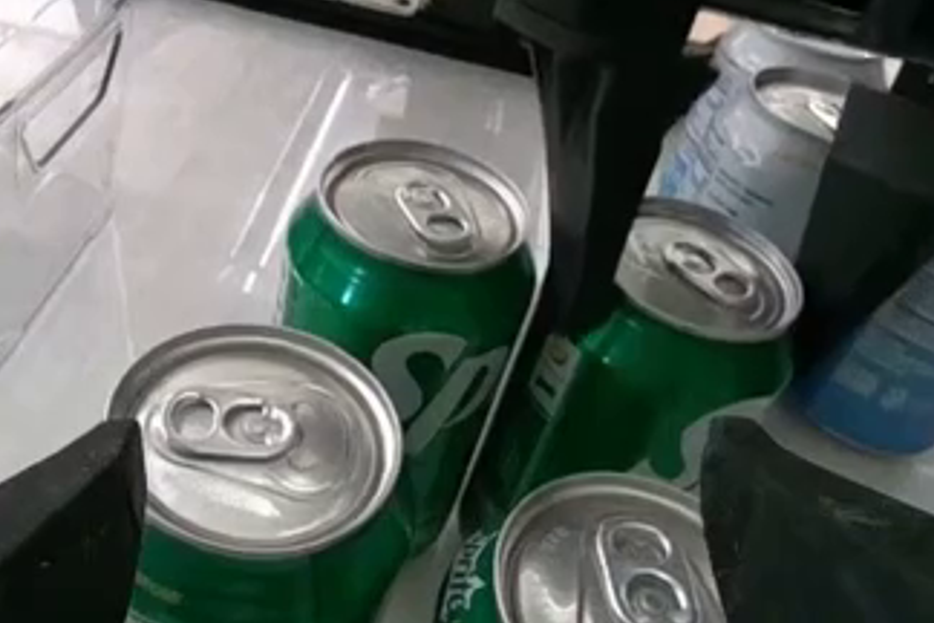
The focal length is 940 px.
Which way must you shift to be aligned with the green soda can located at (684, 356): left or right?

right

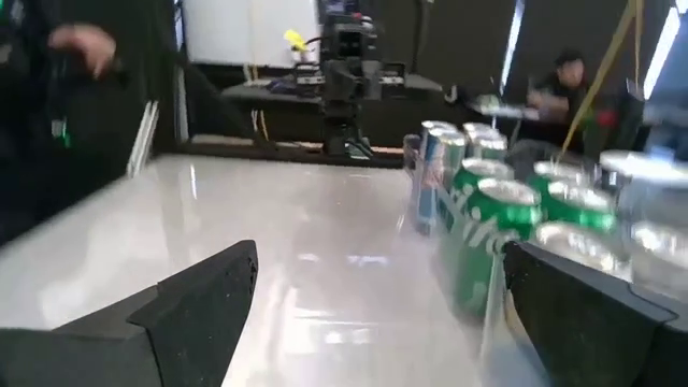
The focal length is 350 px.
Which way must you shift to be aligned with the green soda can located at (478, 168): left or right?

right

